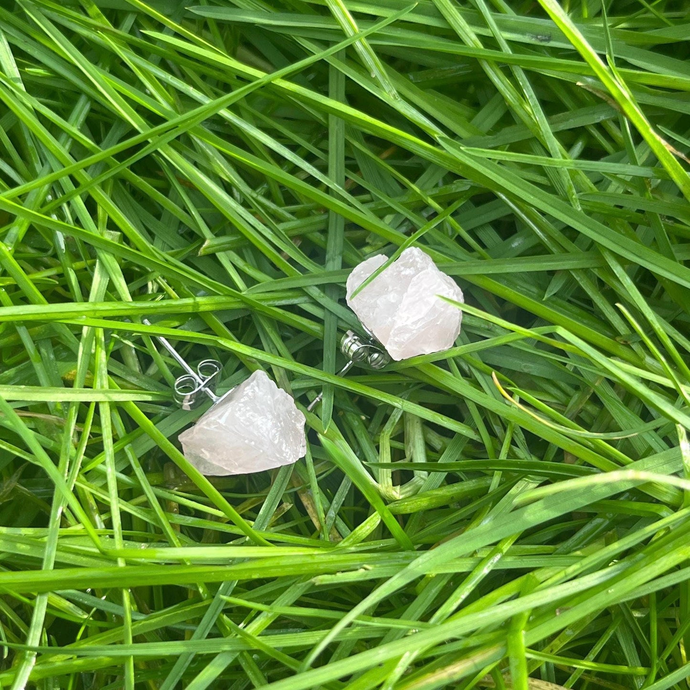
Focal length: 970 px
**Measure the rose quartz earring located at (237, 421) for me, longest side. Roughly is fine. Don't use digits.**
two centimetres

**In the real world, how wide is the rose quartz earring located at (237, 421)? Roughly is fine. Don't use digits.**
one centimetre

